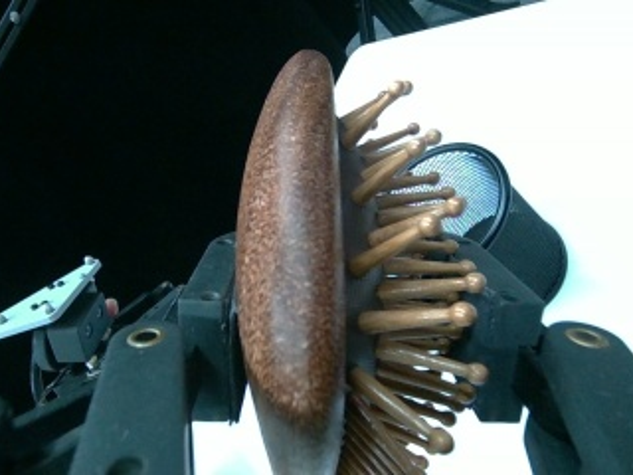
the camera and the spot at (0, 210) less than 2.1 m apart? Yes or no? Yes
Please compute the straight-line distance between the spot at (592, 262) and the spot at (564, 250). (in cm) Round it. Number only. 2
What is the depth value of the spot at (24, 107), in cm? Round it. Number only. 96
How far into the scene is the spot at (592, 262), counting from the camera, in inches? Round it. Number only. 11
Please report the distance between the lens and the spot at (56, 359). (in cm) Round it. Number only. 26
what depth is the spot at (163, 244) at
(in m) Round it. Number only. 1.25
